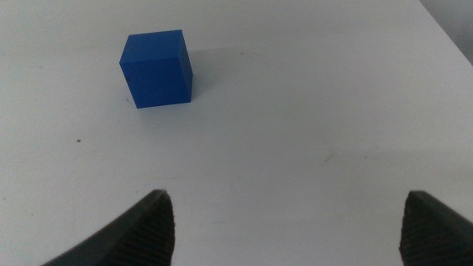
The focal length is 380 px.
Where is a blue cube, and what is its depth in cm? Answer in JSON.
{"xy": [154, 62], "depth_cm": 33.6}
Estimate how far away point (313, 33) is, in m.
0.46
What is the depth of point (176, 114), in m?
0.36
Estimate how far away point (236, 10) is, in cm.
51.7
